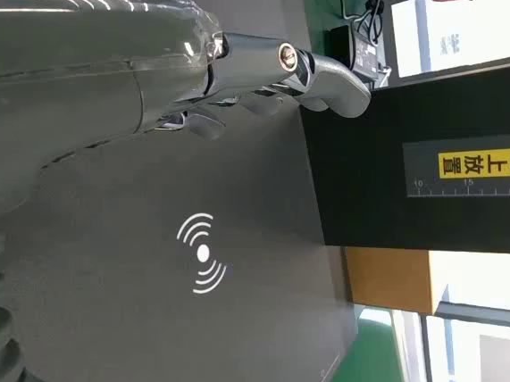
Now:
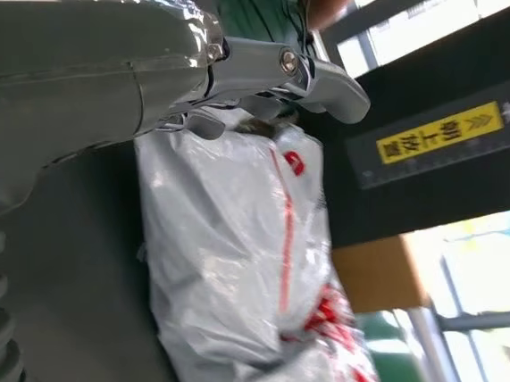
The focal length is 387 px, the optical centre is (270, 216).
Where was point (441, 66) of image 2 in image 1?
out of view
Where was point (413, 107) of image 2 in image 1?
[488, 128]
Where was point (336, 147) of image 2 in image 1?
[393, 148]
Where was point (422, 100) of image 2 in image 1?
[501, 123]
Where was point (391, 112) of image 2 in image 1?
[464, 127]
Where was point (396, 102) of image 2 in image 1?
[472, 117]
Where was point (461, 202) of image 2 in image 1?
[508, 235]
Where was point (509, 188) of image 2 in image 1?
out of view
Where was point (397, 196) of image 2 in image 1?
[443, 213]
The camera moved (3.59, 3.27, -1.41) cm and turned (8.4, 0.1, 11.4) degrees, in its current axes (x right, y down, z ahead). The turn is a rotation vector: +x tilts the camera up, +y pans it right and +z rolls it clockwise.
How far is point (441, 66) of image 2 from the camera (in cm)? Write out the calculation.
Same point in image 1: out of view, so can't triangulate
Depth ≈ 29.0 cm
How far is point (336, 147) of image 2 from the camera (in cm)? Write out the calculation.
Same point in image 1: (393, 148)
Lens distortion: small
Corrected for the turn = (393, 148) rotated by (-8.4, -0.1, -11.4) degrees = (380, 183)
Parallax in x = 380 - 336 = 44 px
Pixels from centre = 380 - 270 = 110 px
Depth = (focal length × move right - pixels from centre × move ahead) / parallax = (387 × 3.59 - 110 × (-1.41)) / 44 = (1389.33 - (-155.1)) / 44 = 1544.43 / 44 = 35.1 cm
